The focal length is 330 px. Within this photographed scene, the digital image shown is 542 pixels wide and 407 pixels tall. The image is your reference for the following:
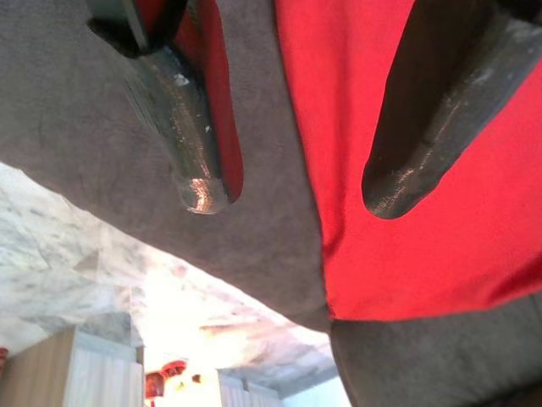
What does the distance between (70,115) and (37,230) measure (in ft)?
3.213

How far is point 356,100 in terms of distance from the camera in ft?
0.826

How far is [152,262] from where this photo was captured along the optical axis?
1232 millimetres

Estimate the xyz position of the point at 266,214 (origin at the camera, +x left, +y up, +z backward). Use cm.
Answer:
(0.7, -0.8, -33.2)

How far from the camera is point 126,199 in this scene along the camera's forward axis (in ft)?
0.891

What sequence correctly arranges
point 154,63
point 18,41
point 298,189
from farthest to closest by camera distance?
point 298,189 → point 18,41 → point 154,63

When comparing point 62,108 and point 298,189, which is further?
point 298,189

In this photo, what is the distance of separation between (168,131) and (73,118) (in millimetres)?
189

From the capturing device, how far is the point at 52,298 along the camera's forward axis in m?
1.242

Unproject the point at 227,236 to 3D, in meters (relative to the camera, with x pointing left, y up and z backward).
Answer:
(0.046, -0.030, -0.337)

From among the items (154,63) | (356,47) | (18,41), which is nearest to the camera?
(154,63)

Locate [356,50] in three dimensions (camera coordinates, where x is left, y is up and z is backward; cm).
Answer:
(-5.7, 10.7, -22.6)

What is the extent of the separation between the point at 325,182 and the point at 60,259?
111.1cm

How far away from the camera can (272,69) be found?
0.250m

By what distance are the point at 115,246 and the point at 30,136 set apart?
3.278ft

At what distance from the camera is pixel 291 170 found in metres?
0.312

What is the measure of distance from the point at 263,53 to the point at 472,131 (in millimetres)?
208

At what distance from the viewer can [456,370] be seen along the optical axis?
1.504ft

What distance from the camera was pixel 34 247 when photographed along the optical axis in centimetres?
103.7

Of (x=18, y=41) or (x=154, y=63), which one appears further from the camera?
(x=18, y=41)

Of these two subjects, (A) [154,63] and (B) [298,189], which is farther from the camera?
(B) [298,189]

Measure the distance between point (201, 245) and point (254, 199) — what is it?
3.00 inches

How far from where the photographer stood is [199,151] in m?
0.066
